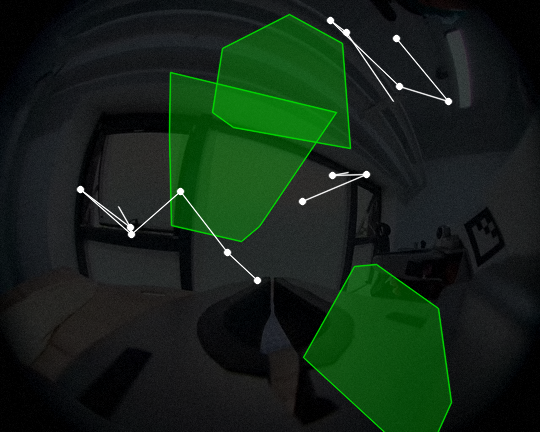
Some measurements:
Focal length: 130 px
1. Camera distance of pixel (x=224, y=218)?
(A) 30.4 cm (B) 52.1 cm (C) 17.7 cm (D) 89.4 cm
(D) 89.4 cm
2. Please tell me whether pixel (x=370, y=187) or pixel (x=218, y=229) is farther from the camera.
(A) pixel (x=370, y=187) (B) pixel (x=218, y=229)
(A) pixel (x=370, y=187)
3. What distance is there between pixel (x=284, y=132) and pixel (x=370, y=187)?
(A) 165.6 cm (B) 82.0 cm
(A) 165.6 cm
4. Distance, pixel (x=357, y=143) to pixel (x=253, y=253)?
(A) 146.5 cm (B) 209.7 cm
(A) 146.5 cm
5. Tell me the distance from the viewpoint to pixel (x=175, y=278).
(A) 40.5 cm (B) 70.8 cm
(B) 70.8 cm
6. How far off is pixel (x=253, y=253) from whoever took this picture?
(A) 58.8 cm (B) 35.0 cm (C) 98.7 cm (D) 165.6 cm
(C) 98.7 cm
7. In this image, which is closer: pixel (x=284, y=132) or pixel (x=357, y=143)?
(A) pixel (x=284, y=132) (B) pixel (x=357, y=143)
(A) pixel (x=284, y=132)
